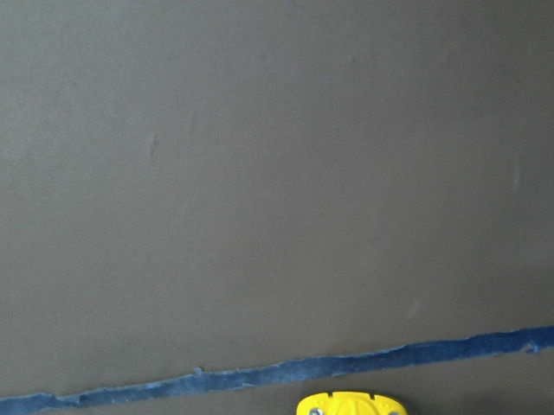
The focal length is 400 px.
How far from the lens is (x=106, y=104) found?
0.568 ft

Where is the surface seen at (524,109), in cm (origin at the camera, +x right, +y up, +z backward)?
(10.3, 4.2, -16.7)

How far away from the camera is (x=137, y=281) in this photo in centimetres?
17.6

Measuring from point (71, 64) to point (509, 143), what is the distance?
189mm

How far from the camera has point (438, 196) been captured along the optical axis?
0.558 ft

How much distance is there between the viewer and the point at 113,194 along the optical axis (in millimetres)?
174

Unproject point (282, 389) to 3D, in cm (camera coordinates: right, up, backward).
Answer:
(0.2, -7.8, -17.6)

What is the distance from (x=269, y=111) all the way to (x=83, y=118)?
0.264ft

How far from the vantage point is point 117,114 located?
0.173 meters

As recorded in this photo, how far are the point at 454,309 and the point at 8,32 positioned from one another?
0.226 m

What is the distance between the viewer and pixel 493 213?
0.556ft

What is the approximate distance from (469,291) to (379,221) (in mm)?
49

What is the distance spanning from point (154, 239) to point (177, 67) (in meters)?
0.074

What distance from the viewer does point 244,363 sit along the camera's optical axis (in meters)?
0.176

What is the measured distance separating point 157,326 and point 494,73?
0.589 feet

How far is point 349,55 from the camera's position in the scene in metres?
0.169

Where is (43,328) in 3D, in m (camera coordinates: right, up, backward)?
(-0.104, -0.053, -0.178)

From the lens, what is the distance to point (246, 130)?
0.172m
